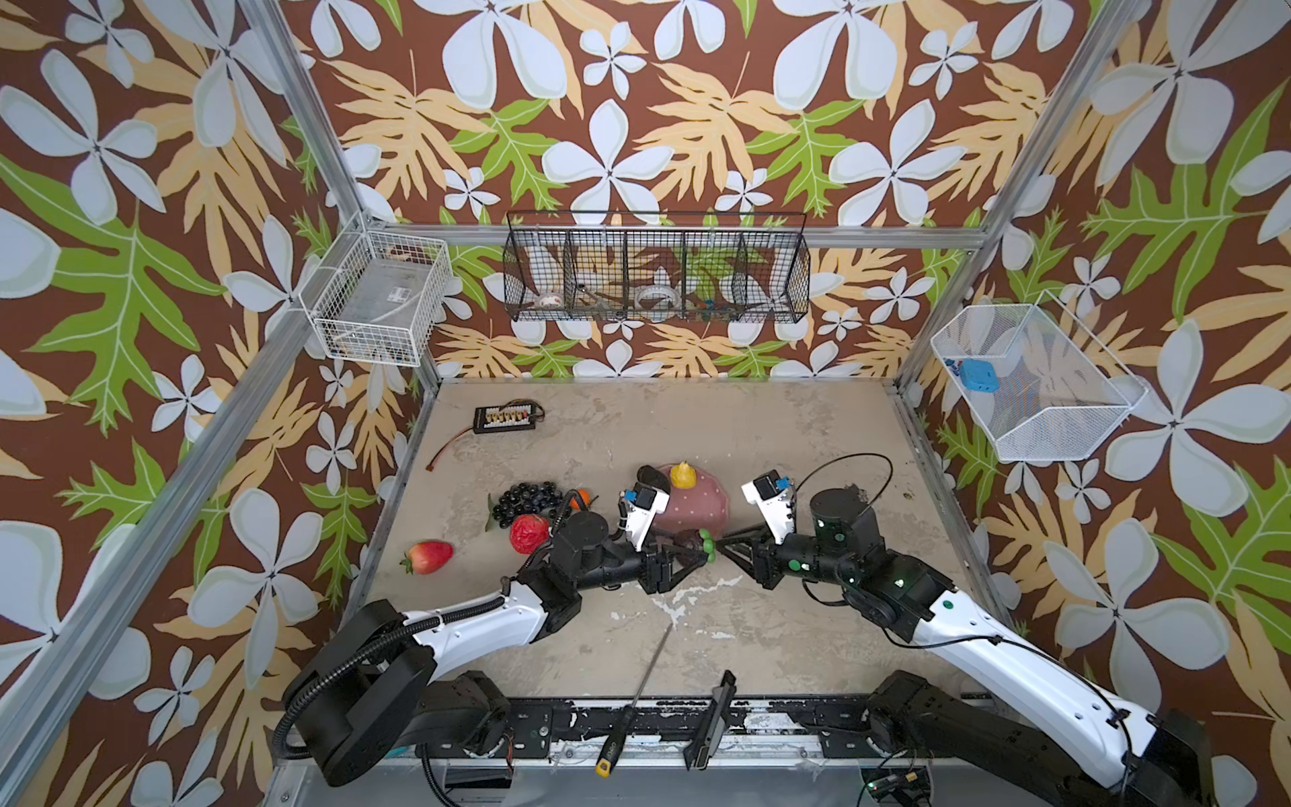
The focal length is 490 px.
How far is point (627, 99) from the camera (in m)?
0.777
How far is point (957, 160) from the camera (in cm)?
86.0
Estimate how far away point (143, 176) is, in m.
0.532
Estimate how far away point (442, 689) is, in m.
0.573
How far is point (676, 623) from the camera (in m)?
0.862
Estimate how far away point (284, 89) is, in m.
0.741
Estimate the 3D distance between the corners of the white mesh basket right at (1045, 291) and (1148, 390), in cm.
24.9
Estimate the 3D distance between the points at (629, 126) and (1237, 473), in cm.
91.5
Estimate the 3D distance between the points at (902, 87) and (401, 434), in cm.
115.6
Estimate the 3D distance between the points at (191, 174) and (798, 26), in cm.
82.3
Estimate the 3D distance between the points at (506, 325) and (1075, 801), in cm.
114.7
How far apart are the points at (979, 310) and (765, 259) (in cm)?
45.3
